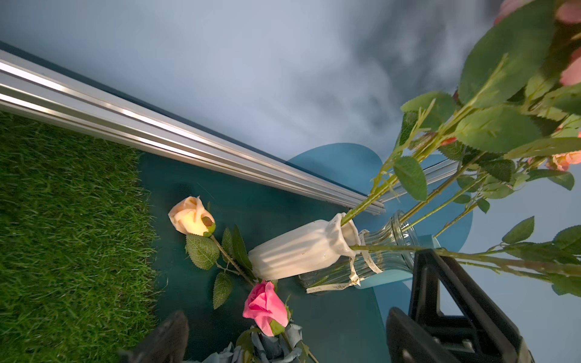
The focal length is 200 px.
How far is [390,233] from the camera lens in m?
0.302

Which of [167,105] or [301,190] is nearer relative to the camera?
[167,105]

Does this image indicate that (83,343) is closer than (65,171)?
Yes

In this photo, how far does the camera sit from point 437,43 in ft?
0.763

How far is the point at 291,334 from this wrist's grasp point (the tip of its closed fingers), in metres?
0.197

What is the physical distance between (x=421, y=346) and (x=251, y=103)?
10.19 inches

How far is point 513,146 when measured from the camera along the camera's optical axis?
13.2 centimetres

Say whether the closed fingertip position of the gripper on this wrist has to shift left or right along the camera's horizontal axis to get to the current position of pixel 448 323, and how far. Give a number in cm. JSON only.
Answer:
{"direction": "right", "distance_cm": 12.4}

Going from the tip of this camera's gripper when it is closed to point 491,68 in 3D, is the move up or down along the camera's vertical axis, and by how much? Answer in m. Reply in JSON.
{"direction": "up", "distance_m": 0.126}

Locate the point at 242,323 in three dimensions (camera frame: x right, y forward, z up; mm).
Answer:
(-62, 283, -166)

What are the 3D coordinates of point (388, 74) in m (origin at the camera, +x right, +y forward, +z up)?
(0.130, 0.258, 0.143)

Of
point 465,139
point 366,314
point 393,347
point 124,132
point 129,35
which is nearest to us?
point 393,347

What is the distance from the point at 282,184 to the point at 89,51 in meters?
0.267

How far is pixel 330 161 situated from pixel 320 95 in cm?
16.4

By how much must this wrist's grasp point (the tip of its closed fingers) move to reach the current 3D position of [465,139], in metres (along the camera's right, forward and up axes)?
(0.131, 0.053, 0.089)

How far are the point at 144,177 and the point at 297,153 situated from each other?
0.757 feet

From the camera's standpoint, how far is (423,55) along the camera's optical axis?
244 mm

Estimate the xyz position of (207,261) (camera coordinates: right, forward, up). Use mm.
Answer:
(-106, 271, -82)

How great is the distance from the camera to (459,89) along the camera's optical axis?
14.3cm

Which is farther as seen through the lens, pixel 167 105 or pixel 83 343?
pixel 167 105

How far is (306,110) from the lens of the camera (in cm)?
28.4

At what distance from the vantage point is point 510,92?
12.6 cm

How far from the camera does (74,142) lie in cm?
21.3

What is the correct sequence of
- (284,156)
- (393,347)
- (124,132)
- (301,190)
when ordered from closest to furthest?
1. (393,347)
2. (124,132)
3. (284,156)
4. (301,190)

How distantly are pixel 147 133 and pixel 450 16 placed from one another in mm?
331

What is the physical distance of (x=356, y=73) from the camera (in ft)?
0.808

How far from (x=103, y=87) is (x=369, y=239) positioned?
38.0cm
